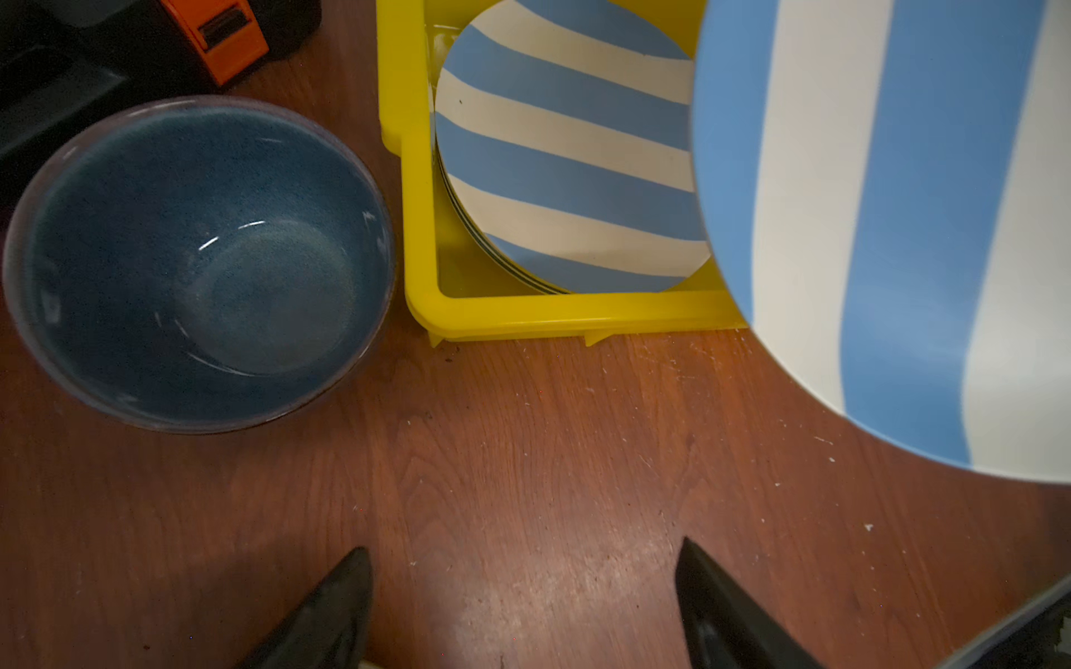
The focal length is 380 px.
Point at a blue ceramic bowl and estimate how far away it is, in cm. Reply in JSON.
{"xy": [198, 252], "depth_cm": 20.5}
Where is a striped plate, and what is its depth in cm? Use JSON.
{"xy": [883, 117], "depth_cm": 10.7}
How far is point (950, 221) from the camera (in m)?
0.109
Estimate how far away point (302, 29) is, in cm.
23.4
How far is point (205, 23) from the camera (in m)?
0.190
